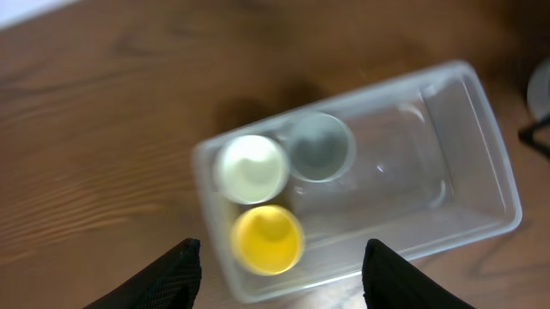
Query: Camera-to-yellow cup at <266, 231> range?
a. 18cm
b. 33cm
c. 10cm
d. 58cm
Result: b. 33cm
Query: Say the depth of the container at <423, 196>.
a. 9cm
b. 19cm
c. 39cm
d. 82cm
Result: c. 39cm
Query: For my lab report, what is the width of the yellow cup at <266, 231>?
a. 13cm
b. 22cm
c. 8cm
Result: c. 8cm
